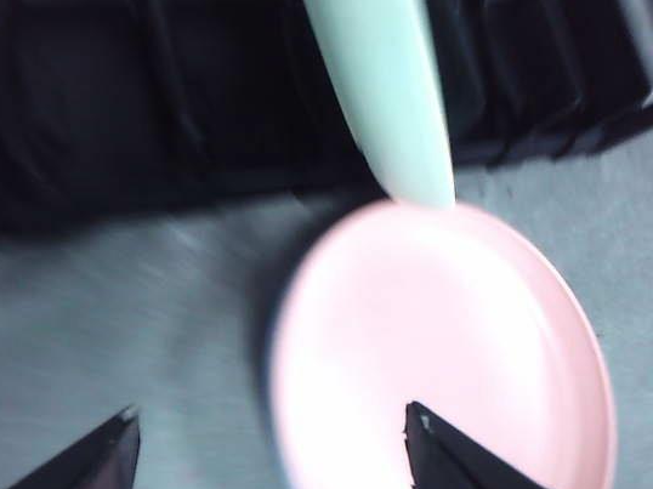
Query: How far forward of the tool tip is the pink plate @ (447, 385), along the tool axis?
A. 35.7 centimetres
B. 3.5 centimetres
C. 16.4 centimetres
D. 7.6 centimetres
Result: C. 16.4 centimetres
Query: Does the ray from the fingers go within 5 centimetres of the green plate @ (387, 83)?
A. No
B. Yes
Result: A. No
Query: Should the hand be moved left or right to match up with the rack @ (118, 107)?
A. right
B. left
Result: B. left
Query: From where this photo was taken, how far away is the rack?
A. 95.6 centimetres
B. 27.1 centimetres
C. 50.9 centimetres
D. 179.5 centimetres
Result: B. 27.1 centimetres
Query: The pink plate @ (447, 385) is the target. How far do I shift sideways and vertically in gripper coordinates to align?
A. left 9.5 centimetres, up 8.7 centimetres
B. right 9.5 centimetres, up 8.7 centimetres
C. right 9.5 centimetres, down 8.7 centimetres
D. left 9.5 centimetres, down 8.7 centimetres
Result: C. right 9.5 centimetres, down 8.7 centimetres
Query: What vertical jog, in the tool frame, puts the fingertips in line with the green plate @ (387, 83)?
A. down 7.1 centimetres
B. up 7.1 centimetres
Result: B. up 7.1 centimetres
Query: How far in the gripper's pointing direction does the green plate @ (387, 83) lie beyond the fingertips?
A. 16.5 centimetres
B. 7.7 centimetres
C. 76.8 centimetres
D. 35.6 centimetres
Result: B. 7.7 centimetres
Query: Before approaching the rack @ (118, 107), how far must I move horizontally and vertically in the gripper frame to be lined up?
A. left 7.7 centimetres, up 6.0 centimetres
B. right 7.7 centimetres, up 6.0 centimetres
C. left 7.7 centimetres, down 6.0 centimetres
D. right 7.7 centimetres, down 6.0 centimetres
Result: A. left 7.7 centimetres, up 6.0 centimetres
